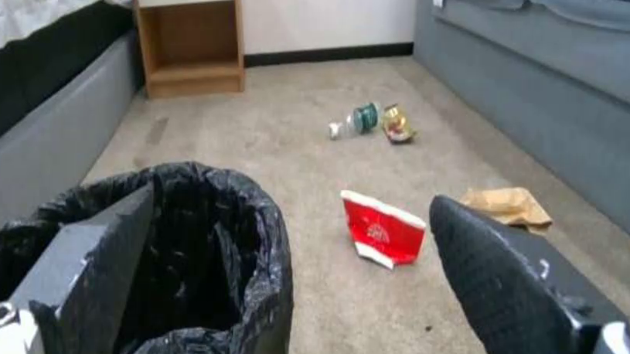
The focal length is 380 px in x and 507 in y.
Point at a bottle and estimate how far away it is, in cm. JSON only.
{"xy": [363, 120], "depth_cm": 116.1}
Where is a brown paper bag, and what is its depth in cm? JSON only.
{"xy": [513, 205], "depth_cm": 73.8}
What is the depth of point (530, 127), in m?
0.993
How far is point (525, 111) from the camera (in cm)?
100.8
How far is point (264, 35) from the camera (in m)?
1.790
